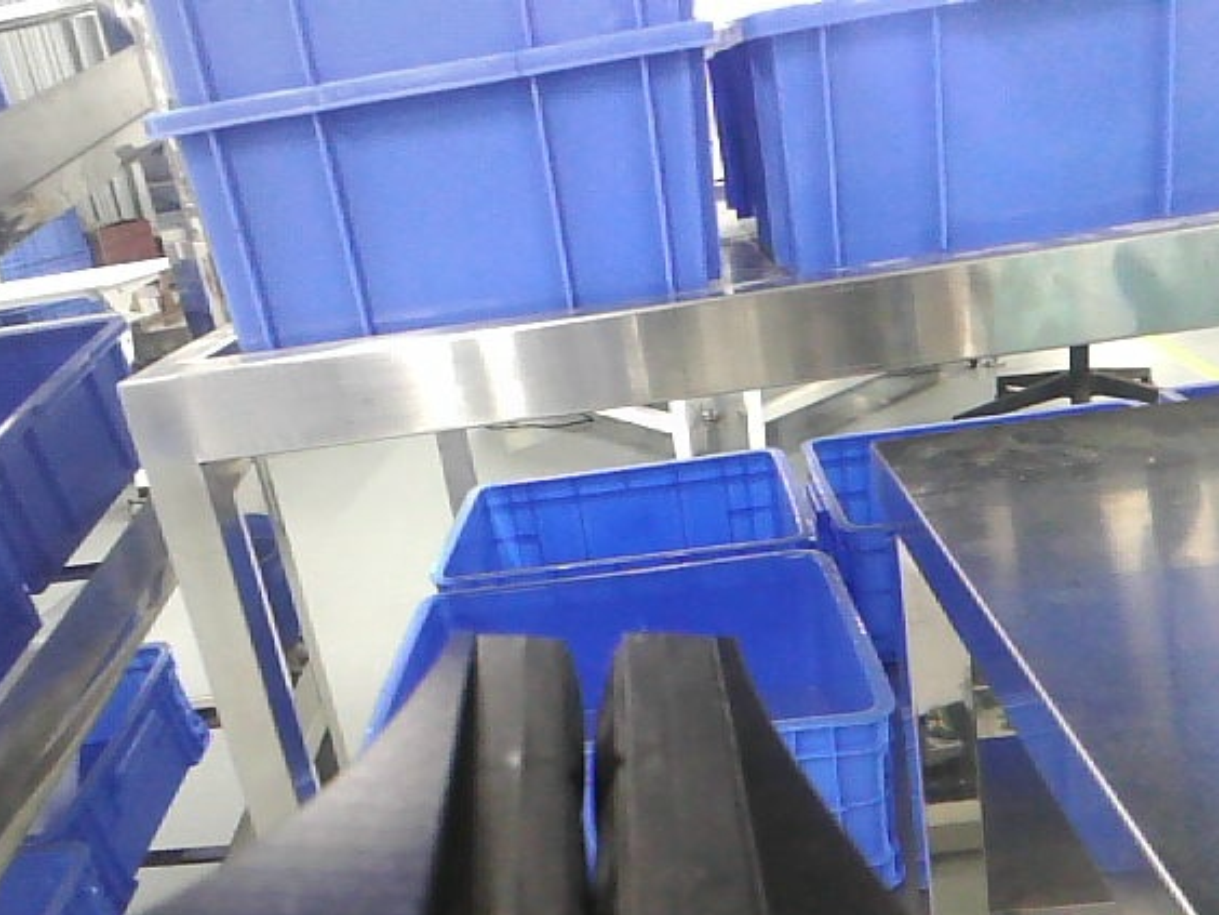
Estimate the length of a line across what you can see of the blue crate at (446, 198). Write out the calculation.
Real size ≈ 31.7 cm
Edges: (210, 238), (709, 155)
Size in pixels = sqrt((709 - 210)^2 + (238 - 155)^2) = 506 px
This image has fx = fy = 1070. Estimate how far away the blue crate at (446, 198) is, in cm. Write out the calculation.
Distance from the camera = focal length * real size / size in pixels = 1070 * 31.7 / 506 = 67.0 cm
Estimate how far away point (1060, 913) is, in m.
0.792
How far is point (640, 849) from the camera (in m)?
0.082
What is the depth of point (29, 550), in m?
1.060
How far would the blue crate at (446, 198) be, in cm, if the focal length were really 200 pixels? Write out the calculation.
Distance from the camera = focal length * real size / size in pixels = 200 * 31.7 / 506 = 12.5 cm
